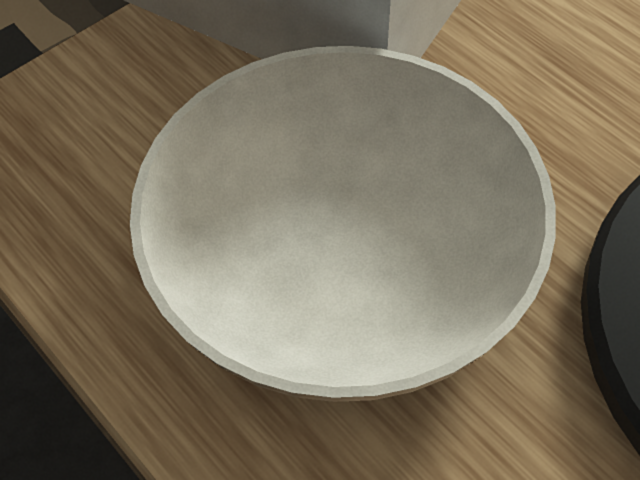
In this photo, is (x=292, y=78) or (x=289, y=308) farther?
(x=292, y=78)

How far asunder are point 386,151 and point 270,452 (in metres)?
0.112

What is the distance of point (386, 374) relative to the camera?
0.267m

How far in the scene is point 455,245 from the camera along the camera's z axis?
30.0cm

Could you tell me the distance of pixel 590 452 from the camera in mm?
267

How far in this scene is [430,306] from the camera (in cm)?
28.9

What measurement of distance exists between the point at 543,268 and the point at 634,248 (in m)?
0.044

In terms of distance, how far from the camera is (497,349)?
286 millimetres

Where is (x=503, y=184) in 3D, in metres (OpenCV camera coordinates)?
(0.059, -0.018, 0.295)

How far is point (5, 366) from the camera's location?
961 millimetres

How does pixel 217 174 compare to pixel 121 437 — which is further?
pixel 217 174

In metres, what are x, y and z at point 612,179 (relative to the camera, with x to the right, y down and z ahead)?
(0.102, -0.021, 0.320)

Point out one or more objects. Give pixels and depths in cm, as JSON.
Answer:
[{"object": "bowl", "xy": [343, 223], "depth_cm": 30.7}]

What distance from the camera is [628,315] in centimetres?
27.5

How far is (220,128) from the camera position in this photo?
1.009 feet

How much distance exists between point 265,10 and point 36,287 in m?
0.126

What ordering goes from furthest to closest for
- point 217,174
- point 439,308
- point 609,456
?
point 217,174, point 439,308, point 609,456

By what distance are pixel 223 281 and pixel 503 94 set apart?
12.9cm
